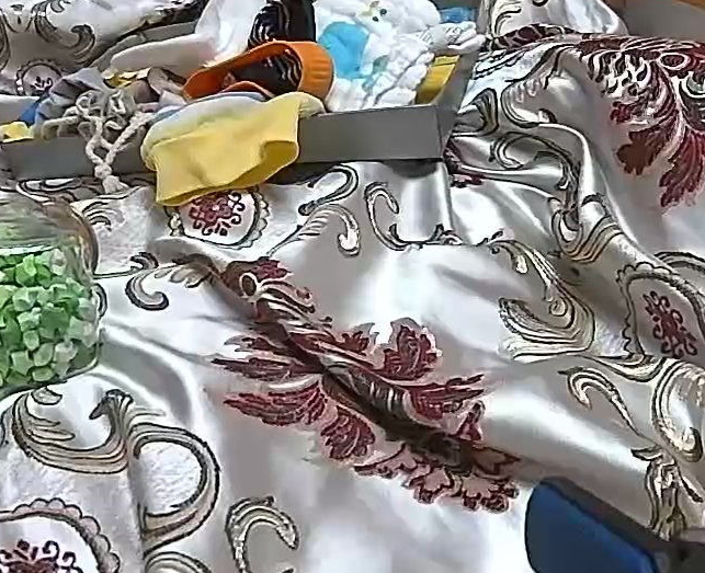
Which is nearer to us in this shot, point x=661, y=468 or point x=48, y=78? point x=661, y=468
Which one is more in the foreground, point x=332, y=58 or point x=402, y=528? point x=402, y=528
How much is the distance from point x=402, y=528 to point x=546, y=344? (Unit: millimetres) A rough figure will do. 144 millimetres
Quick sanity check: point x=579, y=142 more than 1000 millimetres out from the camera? no
